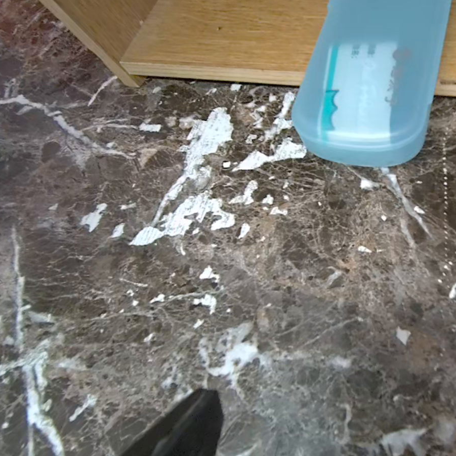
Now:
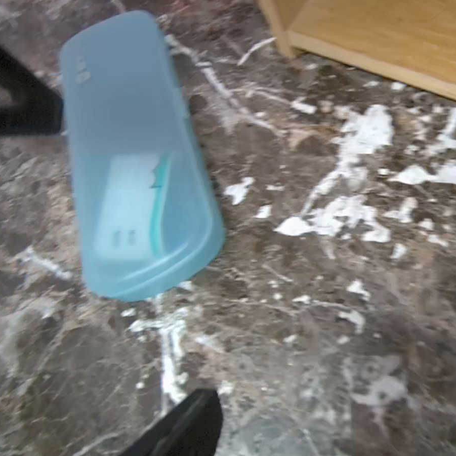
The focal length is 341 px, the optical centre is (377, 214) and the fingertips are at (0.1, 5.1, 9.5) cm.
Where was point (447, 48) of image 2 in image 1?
[264, 41]
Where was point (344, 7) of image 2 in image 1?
[171, 28]
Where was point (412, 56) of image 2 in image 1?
[233, 56]
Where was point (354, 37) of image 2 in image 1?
[180, 52]
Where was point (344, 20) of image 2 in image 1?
[171, 40]
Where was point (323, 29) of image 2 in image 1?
[152, 52]
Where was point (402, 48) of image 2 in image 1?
[224, 51]
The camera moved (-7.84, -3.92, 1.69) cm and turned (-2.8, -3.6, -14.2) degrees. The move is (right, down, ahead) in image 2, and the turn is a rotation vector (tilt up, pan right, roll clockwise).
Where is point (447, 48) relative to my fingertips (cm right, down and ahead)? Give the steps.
Same point in image 1: (264, 41)
Lens distortion: small
Without the rotation = (264, 41) rotated by (2.8, 3.6, 14.2) degrees = (332, 2)
Parallax in x = 332 - 447 = -115 px
Pixels from centre = 332 - 377 = -45 px
Depth = (focal length · move right - pixels from centre · move ahead) / parallax = (341 · (-7.84) - (-45) · 1.69) / (-115) = (-2673.44 - (-76.05)) / (-115) = -2597.39 / (-115) = 22.6 cm
Right of the camera ≈ 4.6 cm
Down from the camera ≈ -10.2 cm
From the fingertips = (right, down, depth) - fingertips = (4.6, -10.2, 22.6) - (0.1, 5.1, 9.5) = (4.5, -15.3, 13.1) cm
Between the fingers? no
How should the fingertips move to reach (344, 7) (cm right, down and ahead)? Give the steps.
Same point in image 1: (171, 28)
Lens distortion: small
Without the rotation = (171, 28) rotated by (2.8, 3.6, 14.2) degrees = (246, -31)
Parallax in x = 246 - 344 = -98 px
Pixels from centre = 246 - 377 = -131 px
Depth = (focal length · move right - pixels from centre · move ahead) / parallax = (341 · (-7.84) - (-131) · 1.69) / (-98) = (-2673.44 - (-221.39)) / (-98) = -2452.05 / (-98) = 25.0 cm
Right of the camera ≈ -2.4 cm
Down from the camera ≈ -14.2 cm
From the fingertips = (right, down, depth) - fingertips = (-2.4, -14.2, 25.0) - (0.1, 5.1, 9.5) = (-2.5, -19.3, 15.5) cm
Between the fingers? no
